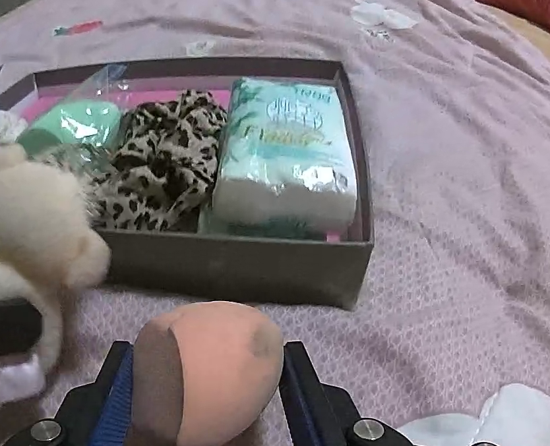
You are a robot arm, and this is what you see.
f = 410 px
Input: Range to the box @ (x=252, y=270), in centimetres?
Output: About 16.3 cm.
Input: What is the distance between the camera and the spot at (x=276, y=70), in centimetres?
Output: About 33.3 cm.
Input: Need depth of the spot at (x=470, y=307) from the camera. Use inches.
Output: About 7.0 in.
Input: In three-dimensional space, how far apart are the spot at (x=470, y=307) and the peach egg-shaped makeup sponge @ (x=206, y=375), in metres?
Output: About 0.141 m.
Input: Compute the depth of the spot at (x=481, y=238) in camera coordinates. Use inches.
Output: About 8.3 in.
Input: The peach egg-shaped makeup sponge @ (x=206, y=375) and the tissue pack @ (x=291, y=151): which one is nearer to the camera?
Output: The peach egg-shaped makeup sponge.
